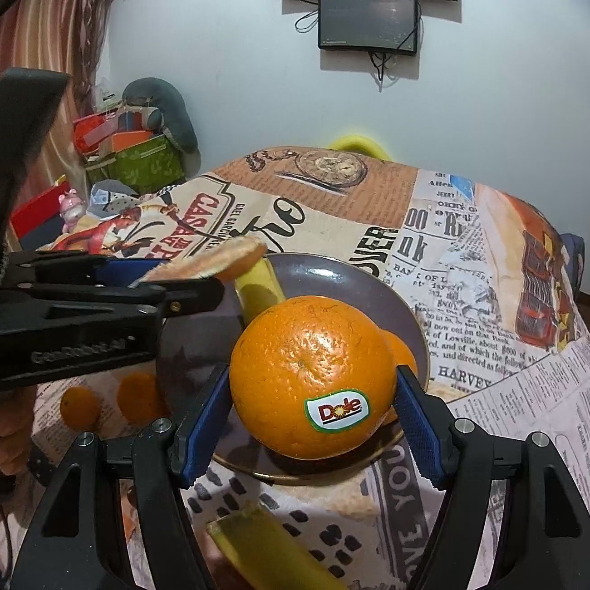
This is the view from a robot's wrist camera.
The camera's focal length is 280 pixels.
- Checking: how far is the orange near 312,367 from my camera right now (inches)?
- 3.5 inches
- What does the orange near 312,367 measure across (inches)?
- 2.4 inches
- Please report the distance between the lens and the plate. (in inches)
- 7.5 inches
